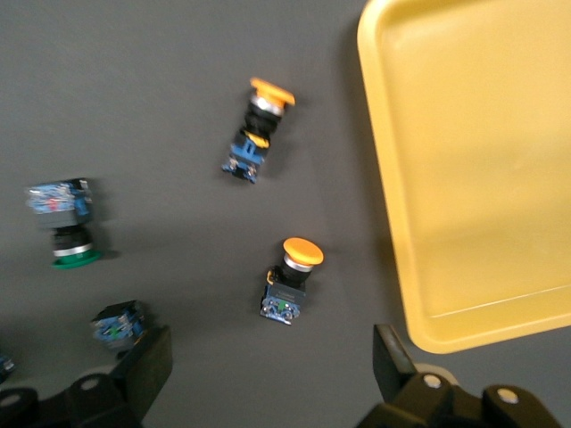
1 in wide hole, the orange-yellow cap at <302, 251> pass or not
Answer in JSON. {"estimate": false}
